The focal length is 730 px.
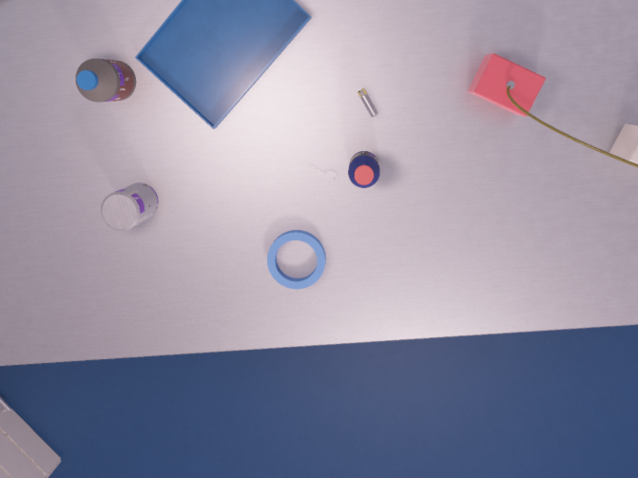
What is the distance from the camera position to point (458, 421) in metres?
2.293

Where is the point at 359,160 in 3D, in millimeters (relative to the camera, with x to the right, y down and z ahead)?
(66, -127, 1181)

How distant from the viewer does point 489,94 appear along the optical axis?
117.6cm

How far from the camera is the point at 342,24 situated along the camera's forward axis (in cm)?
124.4

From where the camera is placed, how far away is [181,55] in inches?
49.91

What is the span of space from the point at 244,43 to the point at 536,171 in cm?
54.9

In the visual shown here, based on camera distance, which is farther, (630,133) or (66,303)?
(66,303)

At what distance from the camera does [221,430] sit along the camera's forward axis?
92.52 inches

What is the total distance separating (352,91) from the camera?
1266mm

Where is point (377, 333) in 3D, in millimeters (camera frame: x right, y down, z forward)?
(109, 174, 1352)

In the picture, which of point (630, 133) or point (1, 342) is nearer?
point (630, 133)

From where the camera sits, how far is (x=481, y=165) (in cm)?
127.8

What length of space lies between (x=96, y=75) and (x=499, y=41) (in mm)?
660

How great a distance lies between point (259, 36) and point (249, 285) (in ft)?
1.447

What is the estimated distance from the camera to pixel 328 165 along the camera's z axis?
1.294 meters

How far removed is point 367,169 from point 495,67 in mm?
261

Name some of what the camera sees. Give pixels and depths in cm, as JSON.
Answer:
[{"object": "can", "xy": [129, 206], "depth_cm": 120.6}, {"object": "bottle", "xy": [363, 169], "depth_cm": 115.0}, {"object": "battery", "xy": [367, 103], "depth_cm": 125.4}]

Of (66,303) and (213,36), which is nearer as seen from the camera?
(213,36)
